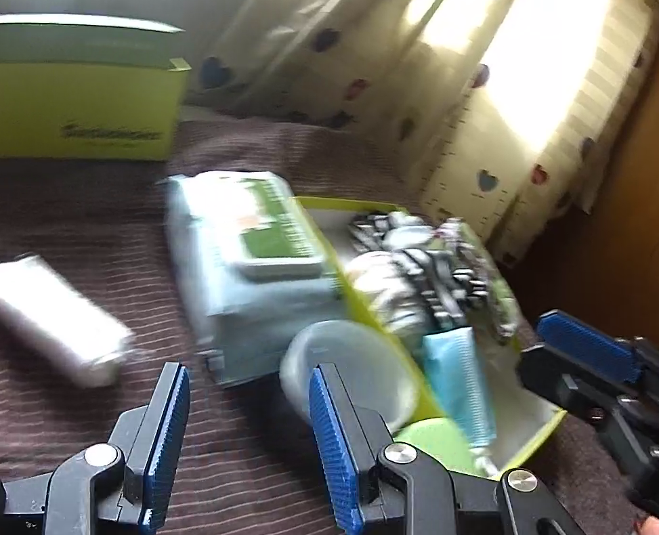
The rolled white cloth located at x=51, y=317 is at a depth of 0.18 m.
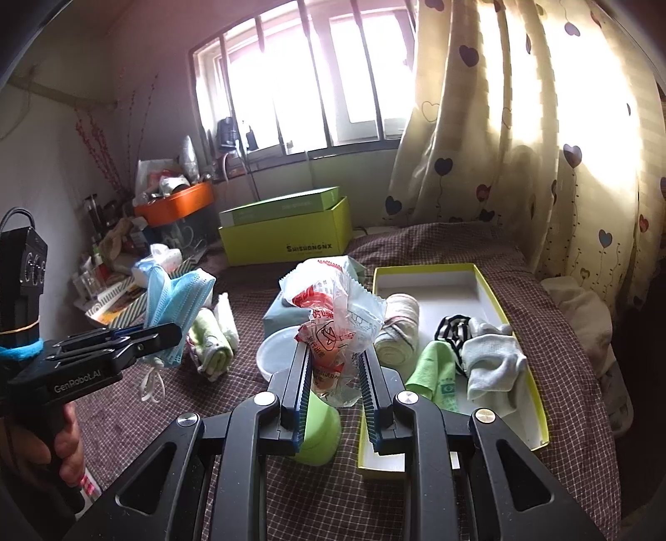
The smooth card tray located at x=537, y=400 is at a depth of 0.15 m.
